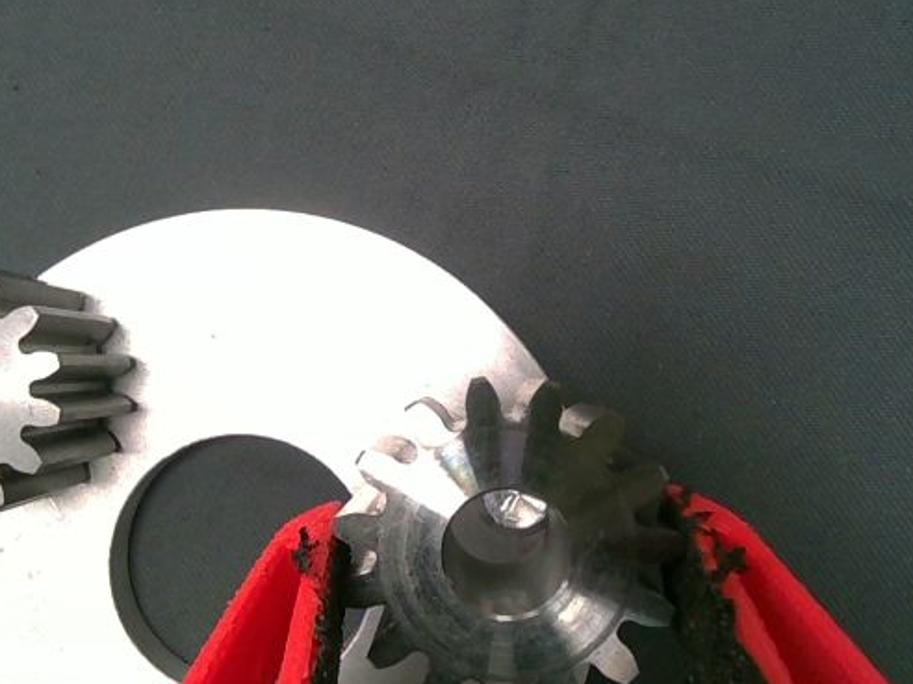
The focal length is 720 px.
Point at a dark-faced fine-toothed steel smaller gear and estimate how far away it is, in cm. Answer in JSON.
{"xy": [474, 590], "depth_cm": 8.5}
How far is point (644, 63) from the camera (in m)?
0.151
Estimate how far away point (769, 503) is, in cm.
14.5
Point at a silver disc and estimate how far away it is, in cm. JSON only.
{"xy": [288, 327], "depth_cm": 14.0}
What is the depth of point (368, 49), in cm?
15.1
